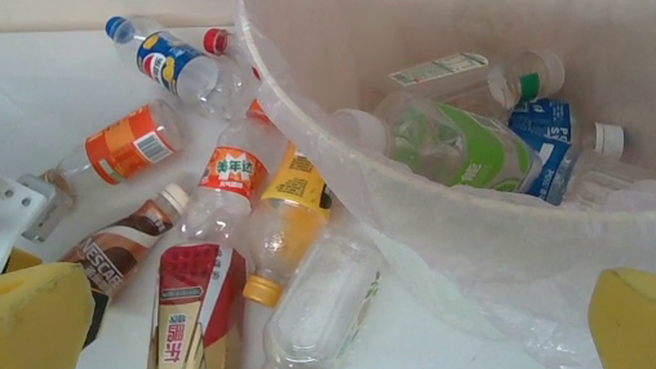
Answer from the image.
Answer right or left: where is the green-labelled bottle at (x=464, y=151) relative to the red-and-gold bottle at (x=186, y=329) in the photo? Right
is the green-labelled bottle at (x=464, y=151) down or up from the red-and-gold bottle at (x=186, y=329) in the frame Up
